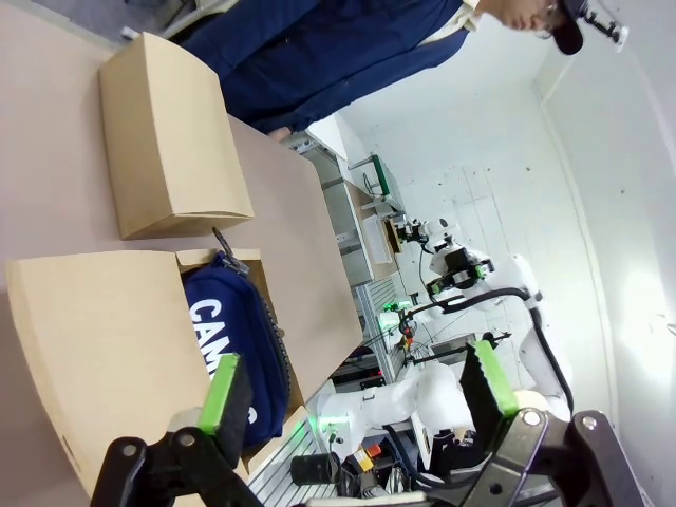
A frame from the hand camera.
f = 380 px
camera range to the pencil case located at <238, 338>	16.2in
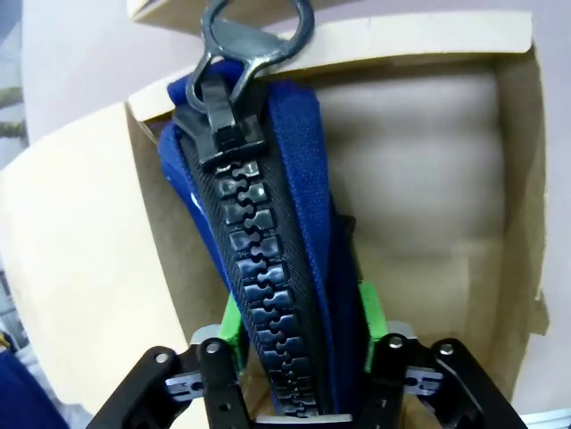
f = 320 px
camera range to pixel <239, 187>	3.6in
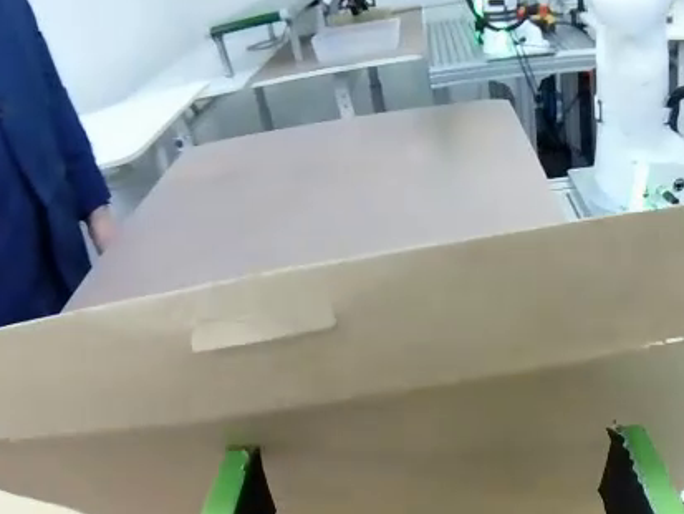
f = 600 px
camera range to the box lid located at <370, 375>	4.4in
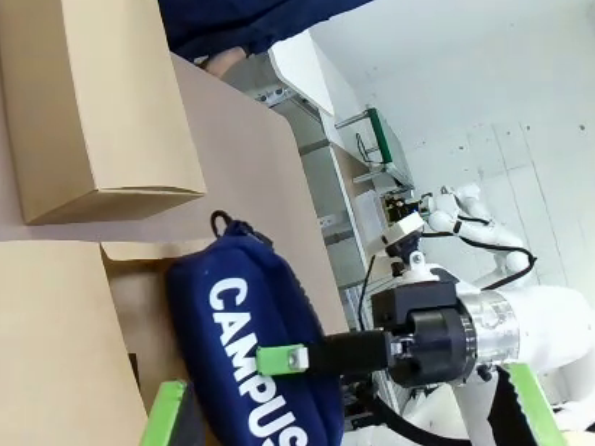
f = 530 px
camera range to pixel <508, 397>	4.6in
